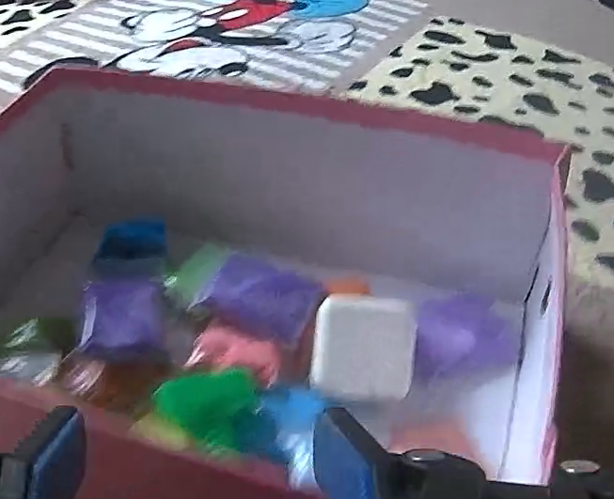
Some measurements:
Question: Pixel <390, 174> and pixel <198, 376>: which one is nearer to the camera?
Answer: pixel <198, 376>

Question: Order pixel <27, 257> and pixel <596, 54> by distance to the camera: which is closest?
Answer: pixel <27, 257>

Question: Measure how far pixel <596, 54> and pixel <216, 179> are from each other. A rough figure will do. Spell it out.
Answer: forty-four centimetres

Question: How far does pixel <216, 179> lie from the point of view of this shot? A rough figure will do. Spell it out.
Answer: thirty-nine centimetres

